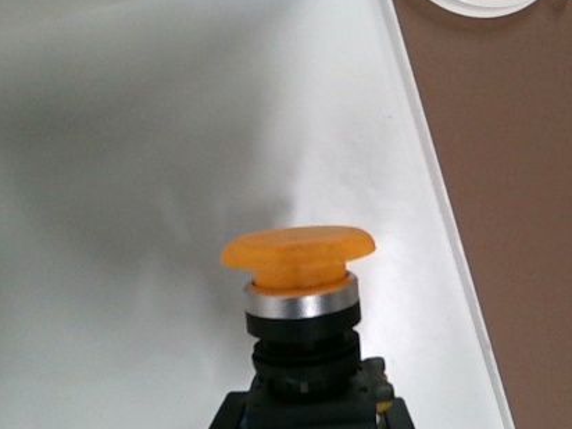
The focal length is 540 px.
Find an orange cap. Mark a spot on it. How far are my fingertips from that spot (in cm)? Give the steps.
Where the fingertips would meet: at (320, 426), depth ≈ 16.4 cm
Orange cap: at (299, 260), depth ≈ 13.2 cm
Forward = object depth - fingertip depth = 13.2 - 16.4 = -3.2 cm
Right of the fingertips ≈ -0.3 cm
Down from the fingertips ≈ -5.3 cm
Total distance = √(forward² + right² + down²) = √((-3.2)² + (-0.3)² + (-5.3)²) = 6.2 cm
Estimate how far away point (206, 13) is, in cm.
20.8
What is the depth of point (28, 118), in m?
0.205
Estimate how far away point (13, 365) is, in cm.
21.1
